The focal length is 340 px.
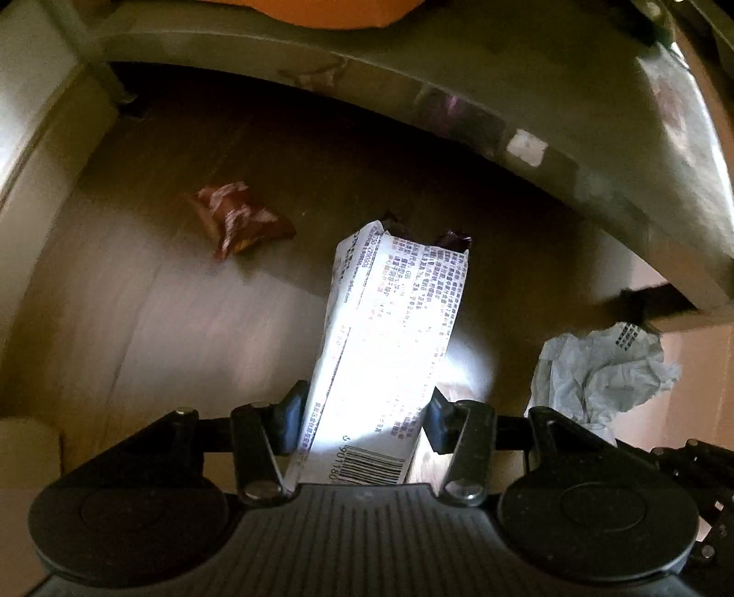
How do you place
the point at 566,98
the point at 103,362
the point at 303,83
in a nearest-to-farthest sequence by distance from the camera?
the point at 566,98, the point at 303,83, the point at 103,362

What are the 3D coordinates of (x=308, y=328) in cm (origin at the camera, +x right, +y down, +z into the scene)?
(-3.0, 1.2, 19.2)

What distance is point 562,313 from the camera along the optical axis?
0.209 m

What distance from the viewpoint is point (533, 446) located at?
0.074m

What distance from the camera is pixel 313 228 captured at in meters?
0.201

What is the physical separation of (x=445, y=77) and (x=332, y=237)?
11.5 cm

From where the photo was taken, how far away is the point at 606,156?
4.15 inches

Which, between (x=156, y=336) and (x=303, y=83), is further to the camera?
(x=156, y=336)

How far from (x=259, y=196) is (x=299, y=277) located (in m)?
0.060

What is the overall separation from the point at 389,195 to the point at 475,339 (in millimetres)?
104

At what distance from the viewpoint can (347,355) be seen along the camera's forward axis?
109 mm

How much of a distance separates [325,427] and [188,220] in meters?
0.165

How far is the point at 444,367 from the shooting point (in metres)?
0.197

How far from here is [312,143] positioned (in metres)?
0.211

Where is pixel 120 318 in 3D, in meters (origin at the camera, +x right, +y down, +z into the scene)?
(-0.157, 0.008, 0.183)

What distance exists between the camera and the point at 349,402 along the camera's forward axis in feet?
0.348

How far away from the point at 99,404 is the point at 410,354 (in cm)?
20.7

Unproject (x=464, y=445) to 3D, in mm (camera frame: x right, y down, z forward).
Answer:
(25, 33, 75)

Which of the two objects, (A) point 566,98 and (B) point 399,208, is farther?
(B) point 399,208

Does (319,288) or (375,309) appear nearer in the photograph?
(375,309)

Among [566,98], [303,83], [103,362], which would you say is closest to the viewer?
[566,98]

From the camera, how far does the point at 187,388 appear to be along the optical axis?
18.1 cm
